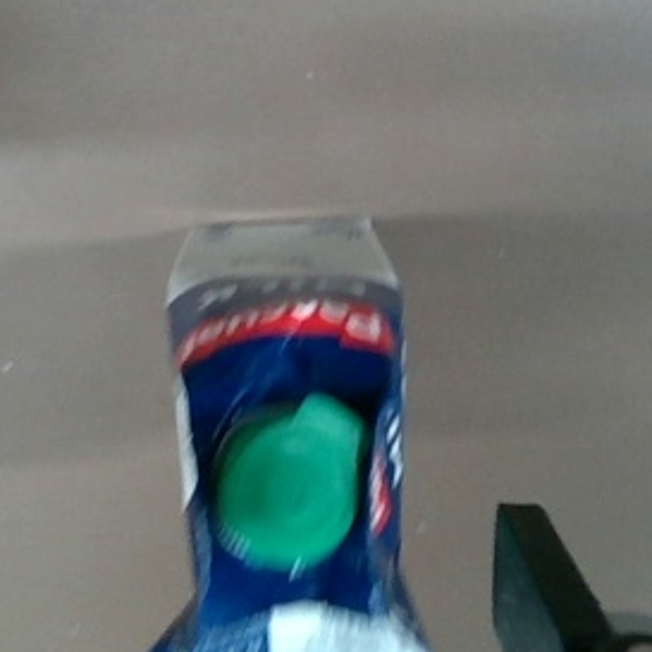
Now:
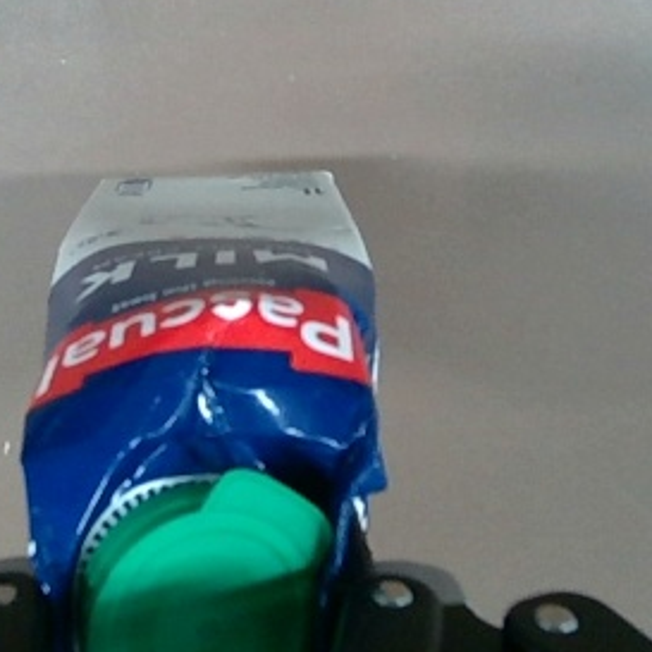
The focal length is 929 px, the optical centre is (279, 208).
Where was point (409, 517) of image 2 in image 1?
[631, 518]
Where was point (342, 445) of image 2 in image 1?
moved
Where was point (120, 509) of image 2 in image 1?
moved
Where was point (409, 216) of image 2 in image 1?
[642, 221]
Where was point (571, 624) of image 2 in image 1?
on the gripper
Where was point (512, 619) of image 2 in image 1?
on the gripper
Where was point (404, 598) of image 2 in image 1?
on the gripper
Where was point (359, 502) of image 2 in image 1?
on the gripper
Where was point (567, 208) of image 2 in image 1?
out of view
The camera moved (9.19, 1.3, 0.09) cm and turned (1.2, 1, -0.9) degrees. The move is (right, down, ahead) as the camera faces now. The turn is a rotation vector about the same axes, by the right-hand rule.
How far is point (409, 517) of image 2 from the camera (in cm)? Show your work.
In image 1: (631, 518)
Lens distortion: small
Without the rotation = (631, 518) rotated by (-1.2, -1, 0.9) degrees = (610, 543)
Shift in x = 610 - 409 = 201 px
Pixels from centre = 610 - 279 = 331 px
Depth = (focal length * move right - pixels from centre * move ahead) / shift = (929 * 9.19 - 331 * 0.09) / 201 = (8537.51 - 29.79) / 201 = 8507.72 / 201 = 42.3 cm
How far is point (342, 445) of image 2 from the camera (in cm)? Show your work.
In image 1: it moved, so can't triangulate
Depth by eye ≈ 12.5 cm
